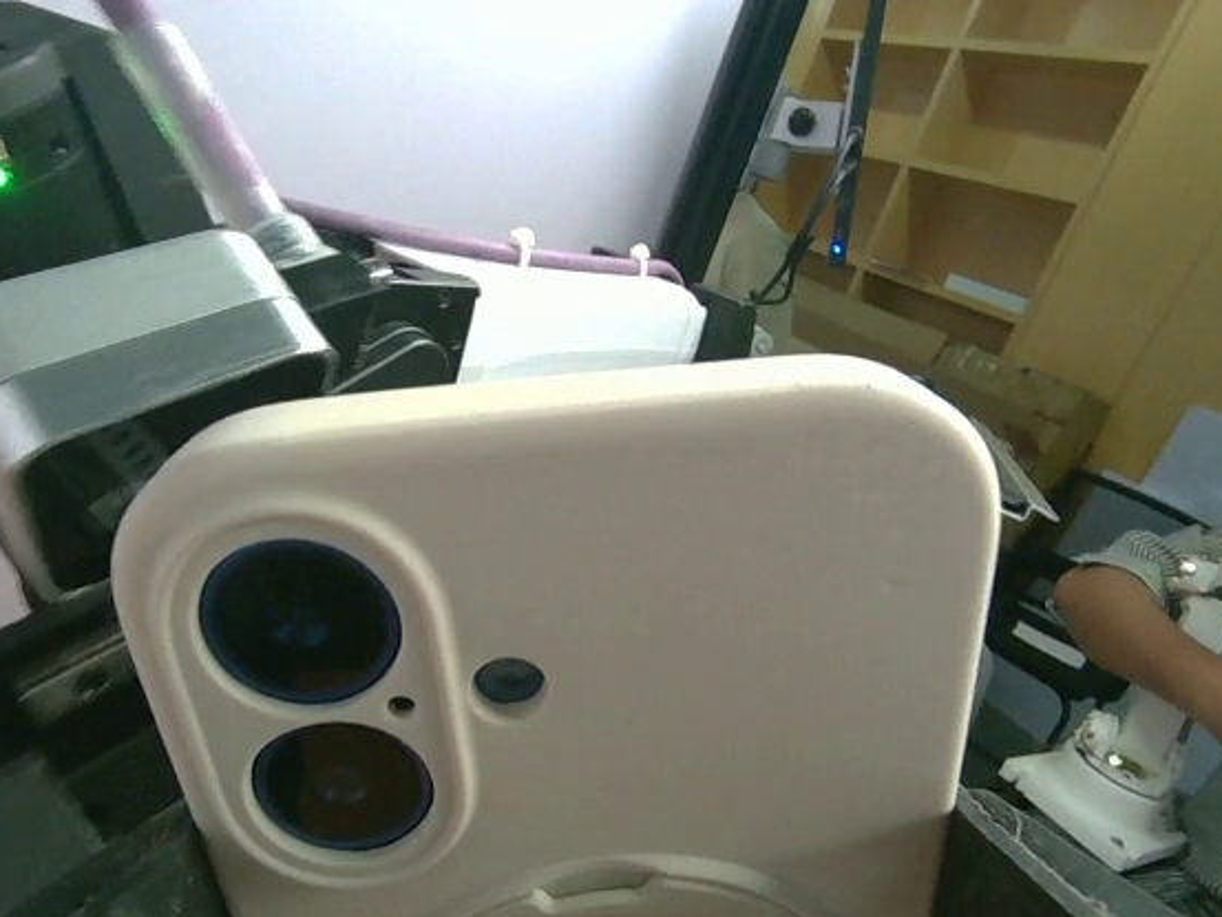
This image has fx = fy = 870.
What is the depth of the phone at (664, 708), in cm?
8.2
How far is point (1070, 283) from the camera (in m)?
3.183
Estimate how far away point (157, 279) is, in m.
0.108
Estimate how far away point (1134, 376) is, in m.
2.988
